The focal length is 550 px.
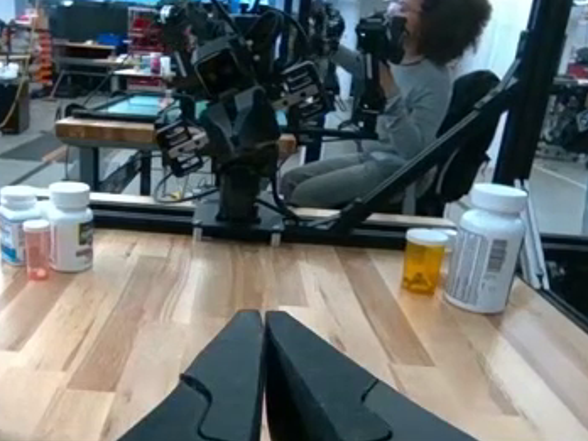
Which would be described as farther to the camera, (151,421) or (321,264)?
(321,264)

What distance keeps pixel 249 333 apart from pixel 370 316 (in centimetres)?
50.6

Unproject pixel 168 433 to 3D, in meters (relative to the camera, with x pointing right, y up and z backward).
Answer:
(-0.014, -0.023, -0.058)

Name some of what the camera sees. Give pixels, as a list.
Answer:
- person (421, 70)

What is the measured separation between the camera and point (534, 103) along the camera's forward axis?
2.453 feet

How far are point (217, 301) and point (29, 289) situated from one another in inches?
7.76

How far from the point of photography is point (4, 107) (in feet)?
14.511

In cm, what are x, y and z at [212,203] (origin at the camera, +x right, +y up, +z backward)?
(-12.4, 2.5, -81.2)

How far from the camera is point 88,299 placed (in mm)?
535

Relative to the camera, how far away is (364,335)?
21.23 inches

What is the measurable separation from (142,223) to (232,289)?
0.724 ft

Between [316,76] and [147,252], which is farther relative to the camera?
[147,252]

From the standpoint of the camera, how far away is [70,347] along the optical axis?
447mm

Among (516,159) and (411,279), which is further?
(516,159)

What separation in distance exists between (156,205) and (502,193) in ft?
1.555

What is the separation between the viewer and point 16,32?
4381 millimetres

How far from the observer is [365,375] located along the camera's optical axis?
7.8cm

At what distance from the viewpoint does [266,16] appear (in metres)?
0.616
